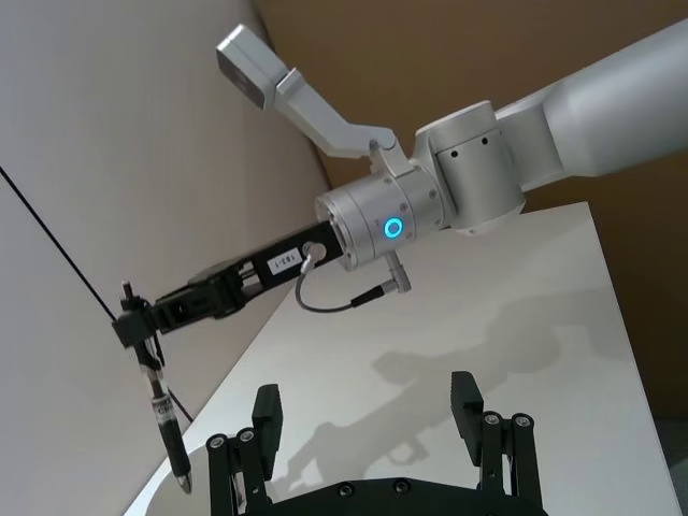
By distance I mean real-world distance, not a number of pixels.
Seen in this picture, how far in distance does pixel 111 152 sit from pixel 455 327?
0.46 m

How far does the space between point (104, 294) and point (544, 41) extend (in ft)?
2.21

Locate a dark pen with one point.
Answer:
(163, 418)

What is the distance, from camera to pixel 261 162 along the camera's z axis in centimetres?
72.2

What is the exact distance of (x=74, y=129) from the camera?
17.74 inches

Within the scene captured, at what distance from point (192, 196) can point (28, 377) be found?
28.8cm

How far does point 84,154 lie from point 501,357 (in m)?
0.50

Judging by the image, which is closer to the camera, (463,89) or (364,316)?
(364,316)

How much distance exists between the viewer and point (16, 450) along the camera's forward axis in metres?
0.36

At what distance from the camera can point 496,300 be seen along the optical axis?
1.805ft

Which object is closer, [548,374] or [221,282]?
[221,282]

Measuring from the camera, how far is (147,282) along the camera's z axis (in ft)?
1.64

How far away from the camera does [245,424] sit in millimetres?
486

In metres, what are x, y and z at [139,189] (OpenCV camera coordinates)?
(-0.249, -0.075, 0.509)

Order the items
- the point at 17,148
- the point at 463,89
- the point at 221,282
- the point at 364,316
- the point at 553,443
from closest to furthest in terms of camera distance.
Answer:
the point at 221,282 < the point at 553,443 < the point at 17,148 < the point at 364,316 < the point at 463,89

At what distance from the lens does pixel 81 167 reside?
1.477ft

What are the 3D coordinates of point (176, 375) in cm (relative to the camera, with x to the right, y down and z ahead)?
(-20.6, 15.1, 51.4)

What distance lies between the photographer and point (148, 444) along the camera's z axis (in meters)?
0.47
